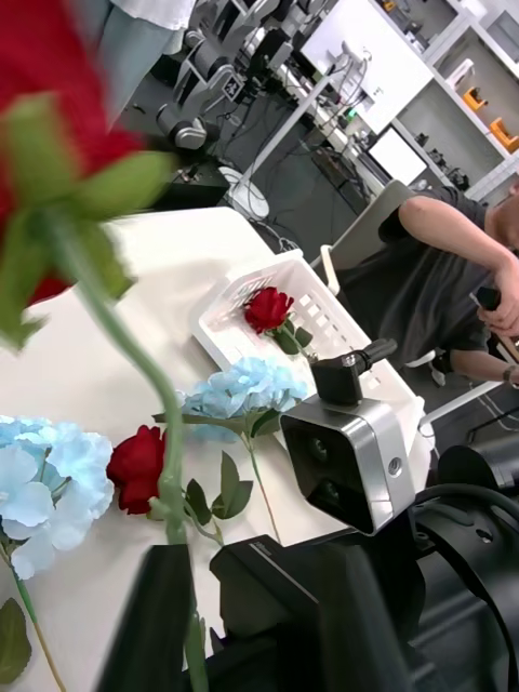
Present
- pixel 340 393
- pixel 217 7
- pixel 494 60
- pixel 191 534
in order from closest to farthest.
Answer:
pixel 340 393 → pixel 191 534 → pixel 217 7 → pixel 494 60

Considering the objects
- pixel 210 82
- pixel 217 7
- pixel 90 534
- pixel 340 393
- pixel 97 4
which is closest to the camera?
pixel 340 393

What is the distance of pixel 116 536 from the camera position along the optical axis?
1.329 ft

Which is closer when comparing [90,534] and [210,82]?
[90,534]

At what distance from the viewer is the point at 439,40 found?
11.101ft

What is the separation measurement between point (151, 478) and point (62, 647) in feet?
0.471

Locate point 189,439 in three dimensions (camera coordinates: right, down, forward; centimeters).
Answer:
(-8.4, 11.6, 52.8)

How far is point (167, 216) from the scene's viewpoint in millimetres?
778

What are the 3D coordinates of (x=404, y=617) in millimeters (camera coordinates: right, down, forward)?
(50, 92, 142)

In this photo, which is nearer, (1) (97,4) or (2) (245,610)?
(2) (245,610)

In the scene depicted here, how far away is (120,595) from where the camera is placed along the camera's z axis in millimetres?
379

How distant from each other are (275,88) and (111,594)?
374.8 cm

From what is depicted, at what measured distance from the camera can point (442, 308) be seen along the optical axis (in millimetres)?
1104

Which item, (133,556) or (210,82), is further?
(210,82)

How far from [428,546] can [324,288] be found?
2.079 ft

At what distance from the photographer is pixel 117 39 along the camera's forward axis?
1296 mm

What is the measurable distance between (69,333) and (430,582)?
0.460 meters

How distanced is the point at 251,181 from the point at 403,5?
2.074m

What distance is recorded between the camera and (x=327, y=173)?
3.963 meters

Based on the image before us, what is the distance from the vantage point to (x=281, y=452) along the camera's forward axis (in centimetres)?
62.3

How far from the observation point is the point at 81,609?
354 mm

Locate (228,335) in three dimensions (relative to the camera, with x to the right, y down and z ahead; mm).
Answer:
(-46, -17, 685)

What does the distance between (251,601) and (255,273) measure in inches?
20.80
